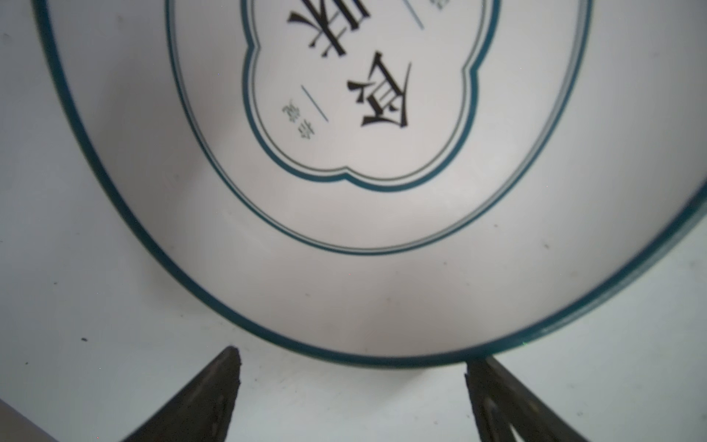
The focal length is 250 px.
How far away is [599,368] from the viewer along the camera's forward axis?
9.7cm

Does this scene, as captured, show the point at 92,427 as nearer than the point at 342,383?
No

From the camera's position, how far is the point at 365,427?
0.123m

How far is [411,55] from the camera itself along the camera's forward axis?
74mm

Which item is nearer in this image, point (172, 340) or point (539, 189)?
point (539, 189)

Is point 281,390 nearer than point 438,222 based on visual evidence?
No

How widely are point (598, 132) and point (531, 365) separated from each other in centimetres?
8.4

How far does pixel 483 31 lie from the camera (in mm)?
69

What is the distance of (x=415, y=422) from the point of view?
11.8 cm

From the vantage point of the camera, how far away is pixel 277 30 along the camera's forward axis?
0.252 feet

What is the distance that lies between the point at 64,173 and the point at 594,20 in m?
0.190

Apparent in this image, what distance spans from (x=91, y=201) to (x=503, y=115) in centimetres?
16.1

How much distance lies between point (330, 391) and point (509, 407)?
0.078 meters

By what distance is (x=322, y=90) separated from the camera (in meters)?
0.080

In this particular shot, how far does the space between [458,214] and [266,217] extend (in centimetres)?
7.1

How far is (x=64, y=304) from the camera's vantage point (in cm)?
12.6

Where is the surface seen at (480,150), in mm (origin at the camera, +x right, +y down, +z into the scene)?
(41, -19, 79)

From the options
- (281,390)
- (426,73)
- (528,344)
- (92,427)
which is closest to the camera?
(426,73)

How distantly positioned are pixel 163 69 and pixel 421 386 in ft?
0.507

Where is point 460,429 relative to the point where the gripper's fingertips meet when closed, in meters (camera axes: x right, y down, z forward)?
(0.051, 0.042, 0.021)

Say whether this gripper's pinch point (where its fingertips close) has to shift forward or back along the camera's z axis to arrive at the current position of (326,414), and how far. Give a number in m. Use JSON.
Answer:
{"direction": "forward", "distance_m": 0.030}

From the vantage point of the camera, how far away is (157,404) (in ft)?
0.460

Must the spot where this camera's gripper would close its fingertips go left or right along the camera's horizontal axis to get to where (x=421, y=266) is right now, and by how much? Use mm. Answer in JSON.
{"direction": "right", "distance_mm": 27}

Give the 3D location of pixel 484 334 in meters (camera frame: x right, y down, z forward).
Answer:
(0.050, 0.042, 0.093)

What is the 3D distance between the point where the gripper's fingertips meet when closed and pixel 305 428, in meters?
0.067

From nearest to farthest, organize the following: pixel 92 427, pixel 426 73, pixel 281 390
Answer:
1. pixel 426 73
2. pixel 281 390
3. pixel 92 427

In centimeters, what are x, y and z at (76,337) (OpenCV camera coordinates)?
(-14.7, 6.1, 13.2)
